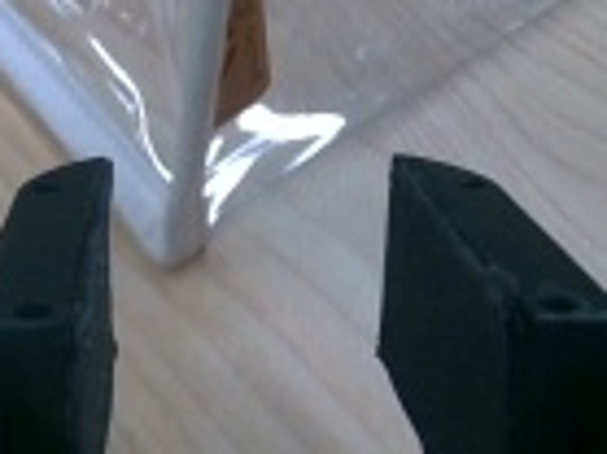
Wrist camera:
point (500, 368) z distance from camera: 7.7 centimeters
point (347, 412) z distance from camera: 16.4 centimeters
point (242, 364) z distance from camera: 16.7 centimeters
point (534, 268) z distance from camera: 8.0 centimeters
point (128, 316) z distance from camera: 16.9 centimeters
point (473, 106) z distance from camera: 19.7 centimeters
